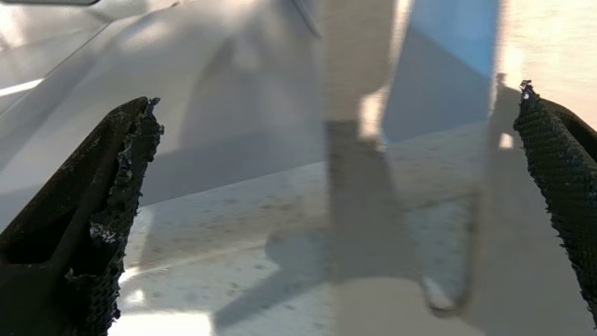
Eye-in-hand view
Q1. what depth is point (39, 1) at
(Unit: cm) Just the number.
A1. 70.4

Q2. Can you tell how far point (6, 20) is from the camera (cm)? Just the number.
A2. 79.3

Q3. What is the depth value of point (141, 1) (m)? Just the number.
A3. 0.812

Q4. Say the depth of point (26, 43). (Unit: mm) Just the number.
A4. 795

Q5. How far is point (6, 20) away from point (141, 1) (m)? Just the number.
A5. 0.222

